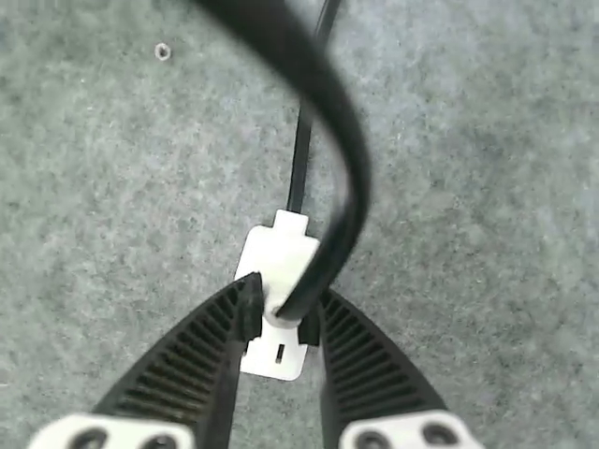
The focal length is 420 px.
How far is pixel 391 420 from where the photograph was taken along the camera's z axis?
76 mm

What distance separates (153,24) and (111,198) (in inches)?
2.26

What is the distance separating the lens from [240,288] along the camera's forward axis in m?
0.12

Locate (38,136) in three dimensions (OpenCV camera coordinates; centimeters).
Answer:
(-8.2, -2.7, 13.6)

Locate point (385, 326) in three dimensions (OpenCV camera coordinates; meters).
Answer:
(0.034, 0.040, 0.159)

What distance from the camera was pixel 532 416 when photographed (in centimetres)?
17.3

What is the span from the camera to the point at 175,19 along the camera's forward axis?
13.6cm

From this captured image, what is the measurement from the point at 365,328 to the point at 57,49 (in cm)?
12.5

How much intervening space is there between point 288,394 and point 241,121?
101 mm

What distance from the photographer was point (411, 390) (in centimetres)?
8.7

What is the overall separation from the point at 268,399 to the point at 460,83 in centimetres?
13.4

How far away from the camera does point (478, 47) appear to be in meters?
0.15

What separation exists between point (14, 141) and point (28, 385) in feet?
0.28

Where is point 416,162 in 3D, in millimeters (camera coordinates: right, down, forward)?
(43, -21, 152)

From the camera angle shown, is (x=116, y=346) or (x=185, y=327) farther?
(x=116, y=346)

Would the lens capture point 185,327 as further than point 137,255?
No

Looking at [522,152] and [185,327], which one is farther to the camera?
[522,152]

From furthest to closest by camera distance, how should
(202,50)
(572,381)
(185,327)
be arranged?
(572,381) → (202,50) → (185,327)

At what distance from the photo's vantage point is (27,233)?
0.14 meters

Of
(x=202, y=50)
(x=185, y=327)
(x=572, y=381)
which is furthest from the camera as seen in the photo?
(x=572, y=381)

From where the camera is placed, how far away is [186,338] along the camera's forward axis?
100 mm

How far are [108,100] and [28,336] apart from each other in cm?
8.4

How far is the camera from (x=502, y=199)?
15.8cm
